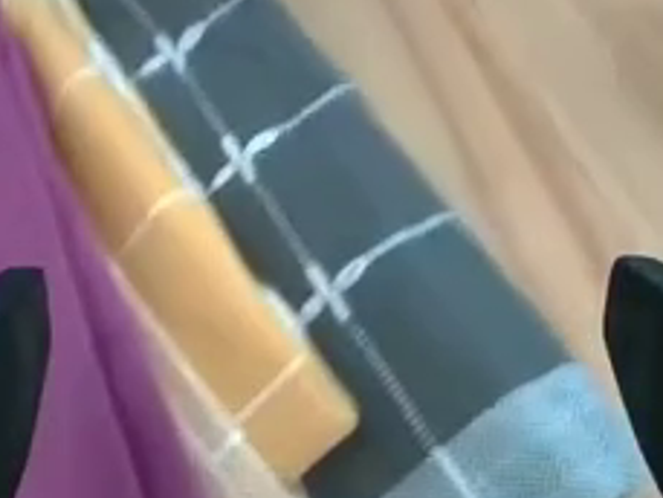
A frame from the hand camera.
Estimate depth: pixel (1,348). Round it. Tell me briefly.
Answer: Roughly 9 cm.
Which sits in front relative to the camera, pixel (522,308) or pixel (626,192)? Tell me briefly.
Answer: Pixel (522,308), by the look of it.
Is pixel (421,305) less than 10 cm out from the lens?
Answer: No
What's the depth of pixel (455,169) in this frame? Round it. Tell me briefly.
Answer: 20 cm or so.
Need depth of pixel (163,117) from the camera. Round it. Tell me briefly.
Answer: Roughly 18 cm from the viewpoint.
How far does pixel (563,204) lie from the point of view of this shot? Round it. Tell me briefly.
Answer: Roughly 19 cm.
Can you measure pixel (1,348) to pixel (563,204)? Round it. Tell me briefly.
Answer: About 13 cm, straight-line.
